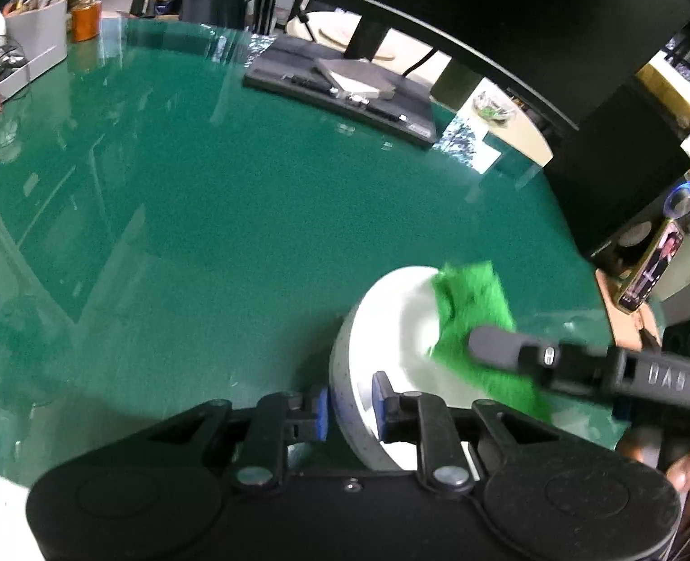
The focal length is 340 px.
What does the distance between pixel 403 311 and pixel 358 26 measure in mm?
370

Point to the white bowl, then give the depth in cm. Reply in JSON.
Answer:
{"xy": [393, 329], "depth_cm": 15.5}

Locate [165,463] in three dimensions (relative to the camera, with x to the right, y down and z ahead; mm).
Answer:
(-38, 38, 55)

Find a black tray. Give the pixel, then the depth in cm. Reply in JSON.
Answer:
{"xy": [343, 94], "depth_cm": 31.4}

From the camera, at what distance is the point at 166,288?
170 mm

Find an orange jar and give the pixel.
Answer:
(84,24)

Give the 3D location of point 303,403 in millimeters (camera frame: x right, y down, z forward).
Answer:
(-14, 40, 104)

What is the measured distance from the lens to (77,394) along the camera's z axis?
12.2 cm

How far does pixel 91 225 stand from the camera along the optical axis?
6.59 inches

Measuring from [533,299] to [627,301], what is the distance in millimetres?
233

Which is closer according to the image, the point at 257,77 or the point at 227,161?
the point at 227,161

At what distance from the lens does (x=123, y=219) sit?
0.584 feet

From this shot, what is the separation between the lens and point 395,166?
0.305m

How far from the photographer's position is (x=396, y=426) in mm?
97

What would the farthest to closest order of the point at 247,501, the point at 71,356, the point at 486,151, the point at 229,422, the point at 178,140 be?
the point at 486,151 → the point at 178,140 → the point at 71,356 → the point at 229,422 → the point at 247,501

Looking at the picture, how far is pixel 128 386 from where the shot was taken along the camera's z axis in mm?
136

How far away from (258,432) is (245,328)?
4.26 inches

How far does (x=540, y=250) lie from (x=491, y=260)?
4.16 inches

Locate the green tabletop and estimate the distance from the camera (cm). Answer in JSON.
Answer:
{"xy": [212, 221], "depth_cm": 20.2}

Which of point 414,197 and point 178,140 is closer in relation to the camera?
point 178,140

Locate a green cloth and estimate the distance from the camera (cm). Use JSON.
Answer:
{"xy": [474, 298], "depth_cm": 15.2}

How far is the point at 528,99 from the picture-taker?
29.5cm
